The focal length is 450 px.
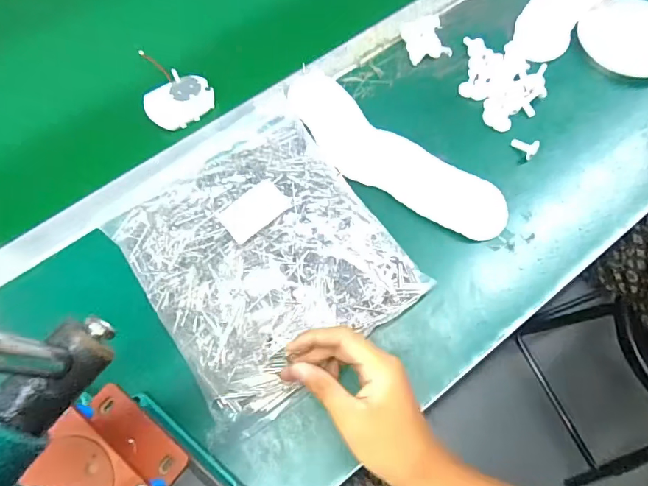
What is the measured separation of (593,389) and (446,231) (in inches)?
34.40

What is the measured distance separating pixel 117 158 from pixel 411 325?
66.4 cm

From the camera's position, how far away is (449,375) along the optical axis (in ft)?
1.330

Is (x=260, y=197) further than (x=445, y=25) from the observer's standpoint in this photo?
No

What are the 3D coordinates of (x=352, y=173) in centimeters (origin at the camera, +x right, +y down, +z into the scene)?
(3.1, -7.5, 48.2)

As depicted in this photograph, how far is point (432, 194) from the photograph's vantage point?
469 mm

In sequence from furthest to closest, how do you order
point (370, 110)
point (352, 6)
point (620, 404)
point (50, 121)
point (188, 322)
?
point (620, 404) > point (50, 121) > point (352, 6) > point (370, 110) > point (188, 322)

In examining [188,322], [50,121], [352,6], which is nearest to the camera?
[188,322]

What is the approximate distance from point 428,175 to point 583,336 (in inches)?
32.86

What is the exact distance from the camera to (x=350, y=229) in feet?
1.385

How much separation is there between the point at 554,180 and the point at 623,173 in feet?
0.239

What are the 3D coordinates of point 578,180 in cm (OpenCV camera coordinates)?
(27.8, -6.9, 48.8)

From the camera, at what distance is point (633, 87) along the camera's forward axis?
0.534m

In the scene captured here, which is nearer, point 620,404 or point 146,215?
point 146,215

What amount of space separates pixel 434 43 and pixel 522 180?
0.204m

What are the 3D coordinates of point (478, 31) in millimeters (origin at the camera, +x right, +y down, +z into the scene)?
(195, -267, 564)

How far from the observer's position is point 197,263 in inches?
16.53

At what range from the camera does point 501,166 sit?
496 millimetres

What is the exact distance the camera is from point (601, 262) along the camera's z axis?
30.15 inches

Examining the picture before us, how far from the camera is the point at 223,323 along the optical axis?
0.411m

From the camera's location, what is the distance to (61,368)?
19.0cm

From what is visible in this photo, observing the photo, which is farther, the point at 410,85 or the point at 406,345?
the point at 410,85

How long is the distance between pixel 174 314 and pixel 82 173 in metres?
0.552
